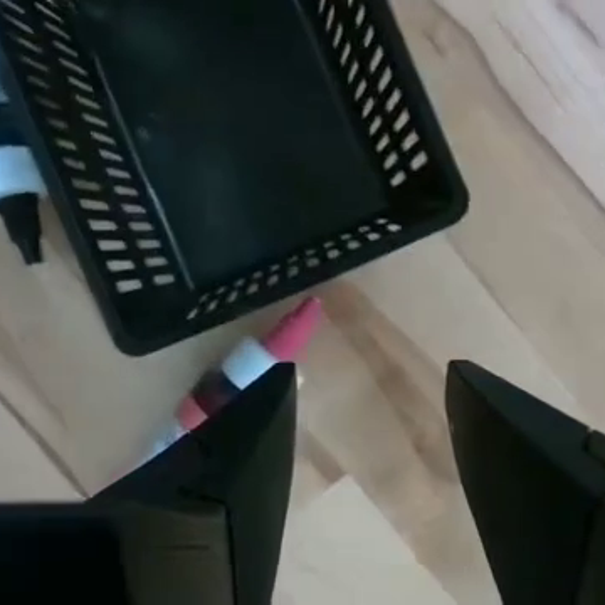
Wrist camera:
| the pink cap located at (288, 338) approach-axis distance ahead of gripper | 81 millimeters |
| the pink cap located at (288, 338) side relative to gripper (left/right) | Left |
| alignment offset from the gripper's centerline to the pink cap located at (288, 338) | Left by 26 millimeters / down by 25 millimeters |
